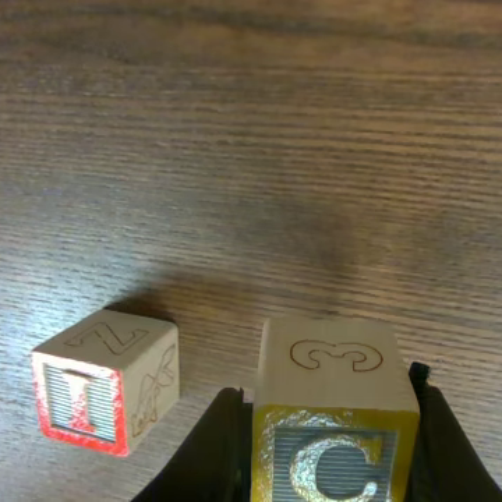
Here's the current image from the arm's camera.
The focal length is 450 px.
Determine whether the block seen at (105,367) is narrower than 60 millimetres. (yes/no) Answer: Yes.
